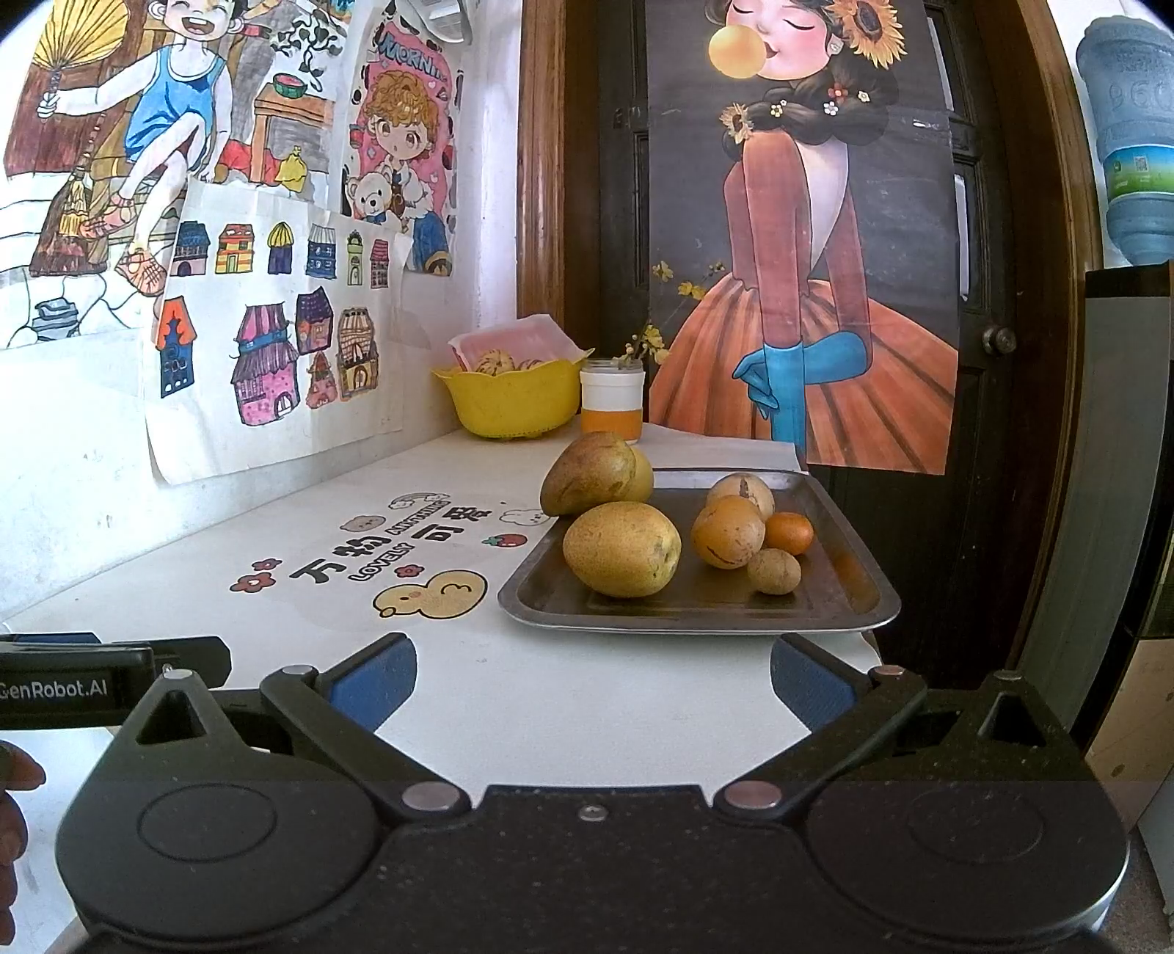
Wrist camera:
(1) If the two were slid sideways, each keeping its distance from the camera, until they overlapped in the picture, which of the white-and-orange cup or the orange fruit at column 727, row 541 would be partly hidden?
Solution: the white-and-orange cup
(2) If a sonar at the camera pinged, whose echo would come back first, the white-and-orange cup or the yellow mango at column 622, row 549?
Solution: the yellow mango
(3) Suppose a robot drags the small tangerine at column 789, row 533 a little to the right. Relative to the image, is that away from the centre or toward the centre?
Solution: away from the centre
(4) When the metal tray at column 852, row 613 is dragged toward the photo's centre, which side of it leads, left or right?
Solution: left
